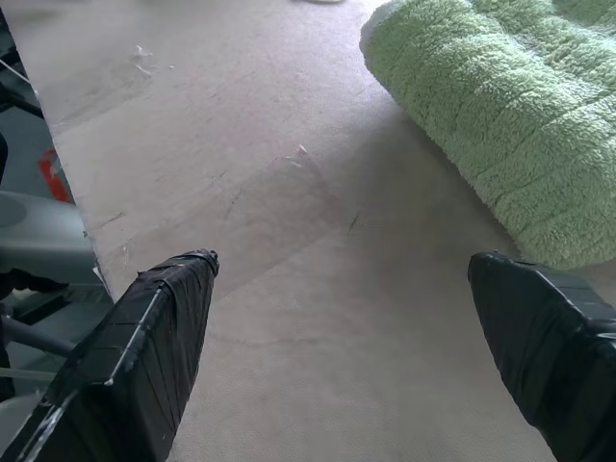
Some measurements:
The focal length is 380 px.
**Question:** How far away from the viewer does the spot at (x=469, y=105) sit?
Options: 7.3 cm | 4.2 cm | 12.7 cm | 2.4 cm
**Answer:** 12.7 cm

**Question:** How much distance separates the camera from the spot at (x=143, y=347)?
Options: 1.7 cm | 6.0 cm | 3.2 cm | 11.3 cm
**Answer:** 6.0 cm

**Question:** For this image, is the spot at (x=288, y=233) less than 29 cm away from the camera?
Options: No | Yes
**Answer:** Yes

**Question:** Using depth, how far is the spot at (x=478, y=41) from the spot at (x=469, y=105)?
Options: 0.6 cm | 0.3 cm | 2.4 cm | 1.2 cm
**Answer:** 2.4 cm

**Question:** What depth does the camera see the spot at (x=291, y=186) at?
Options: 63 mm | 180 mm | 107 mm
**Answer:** 180 mm

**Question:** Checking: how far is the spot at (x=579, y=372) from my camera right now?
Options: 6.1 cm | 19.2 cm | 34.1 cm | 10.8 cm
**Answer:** 6.1 cm

